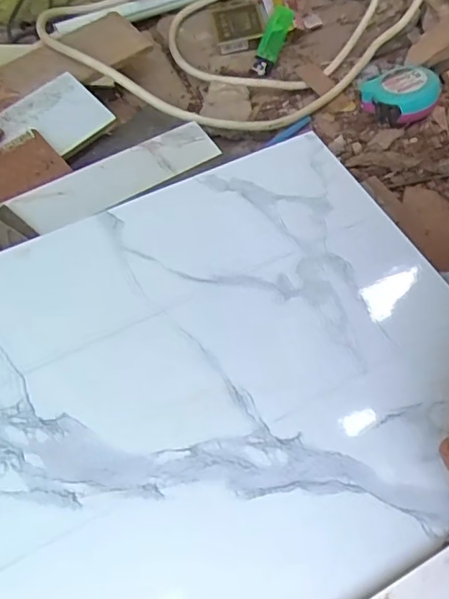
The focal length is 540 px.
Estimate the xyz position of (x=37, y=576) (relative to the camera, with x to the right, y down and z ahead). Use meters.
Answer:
(-0.088, 0.131, 0.257)

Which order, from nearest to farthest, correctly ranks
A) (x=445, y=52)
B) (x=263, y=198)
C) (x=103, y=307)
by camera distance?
1. (x=103, y=307)
2. (x=263, y=198)
3. (x=445, y=52)

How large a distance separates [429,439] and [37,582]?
0.209m

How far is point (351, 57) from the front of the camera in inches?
23.82

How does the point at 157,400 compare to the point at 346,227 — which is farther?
the point at 346,227

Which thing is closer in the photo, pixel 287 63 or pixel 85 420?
pixel 85 420

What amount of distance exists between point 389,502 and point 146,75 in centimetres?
51.5

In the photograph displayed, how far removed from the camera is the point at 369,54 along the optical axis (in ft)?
1.923

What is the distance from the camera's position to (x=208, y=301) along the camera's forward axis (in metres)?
0.334

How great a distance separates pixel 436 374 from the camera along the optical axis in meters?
0.310

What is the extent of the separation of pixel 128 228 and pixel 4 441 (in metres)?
0.152

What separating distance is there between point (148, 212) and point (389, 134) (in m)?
0.301

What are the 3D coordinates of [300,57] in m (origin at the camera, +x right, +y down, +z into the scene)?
(0.086, -0.275, 0.615)

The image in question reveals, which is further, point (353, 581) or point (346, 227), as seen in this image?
point (346, 227)

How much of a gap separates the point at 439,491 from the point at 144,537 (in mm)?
150

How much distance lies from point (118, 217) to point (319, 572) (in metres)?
0.245

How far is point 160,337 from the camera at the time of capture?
12.66 inches

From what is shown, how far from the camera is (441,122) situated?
54.1cm

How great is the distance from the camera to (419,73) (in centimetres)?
54.2

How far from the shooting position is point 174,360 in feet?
1.032

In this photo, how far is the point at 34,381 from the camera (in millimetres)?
307

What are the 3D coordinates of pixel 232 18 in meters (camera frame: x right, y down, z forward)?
(0.009, -0.313, 0.602)

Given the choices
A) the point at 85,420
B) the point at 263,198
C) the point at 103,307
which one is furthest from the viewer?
the point at 263,198
